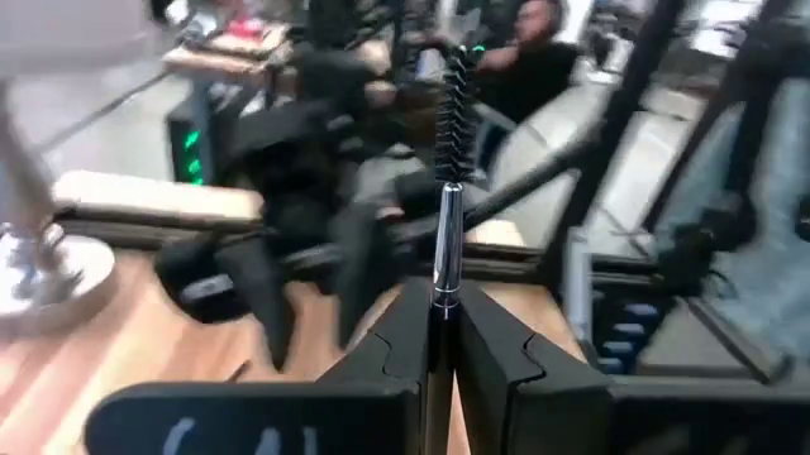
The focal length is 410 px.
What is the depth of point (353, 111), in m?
0.29
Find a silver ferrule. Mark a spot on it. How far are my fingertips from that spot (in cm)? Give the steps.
Where the fingertips would meet: at (445, 302), depth ~ 11.0 cm
Silver ferrule: at (451, 215), depth ~ 9.4 cm
Ahead = object depth - fingertip depth = 9.4 - 11.0 = -1.6 cm
Right of the fingertips ~ 0.0 cm
Down from the fingertips ~ -2.3 cm
Distance = sqrt(ahead**2 + right**2 + down**2) = sqrt((-1.6)**2 + 0.0**2 + (-2.3)**2) = 2.8 cm
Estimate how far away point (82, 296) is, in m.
0.43
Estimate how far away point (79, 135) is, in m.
2.51
